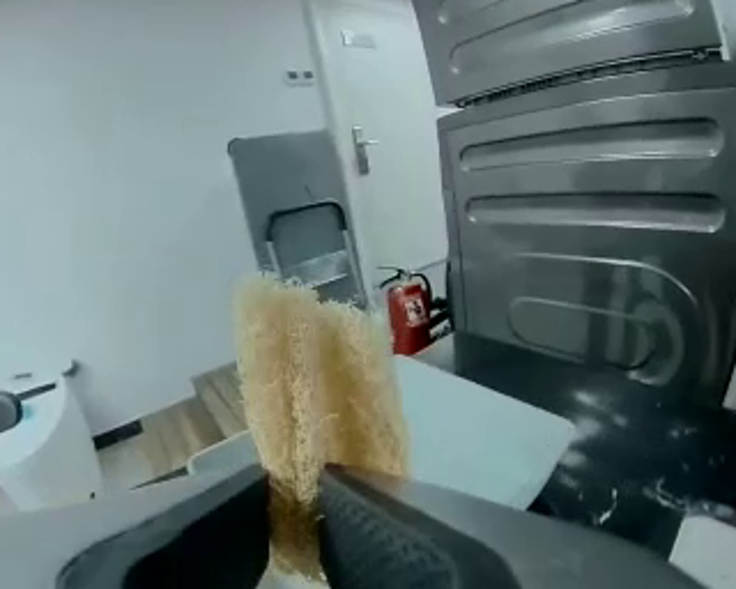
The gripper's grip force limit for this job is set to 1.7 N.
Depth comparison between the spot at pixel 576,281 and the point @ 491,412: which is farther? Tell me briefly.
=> The spot at pixel 576,281, by depth.
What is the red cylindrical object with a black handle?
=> A fire extinguisher
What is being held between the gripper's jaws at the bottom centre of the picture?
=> A tan, fibrous loofah-like pad
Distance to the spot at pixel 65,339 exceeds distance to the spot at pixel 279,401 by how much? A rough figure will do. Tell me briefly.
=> I'd say 122 cm.
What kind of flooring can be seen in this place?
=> Wood-look flooring
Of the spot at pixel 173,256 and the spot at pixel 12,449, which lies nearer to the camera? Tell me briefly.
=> The spot at pixel 12,449, I think.
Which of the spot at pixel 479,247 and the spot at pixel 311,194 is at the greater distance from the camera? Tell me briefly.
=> The spot at pixel 311,194, it's more distant.
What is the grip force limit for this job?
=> The grip force limit is 1.7 N.
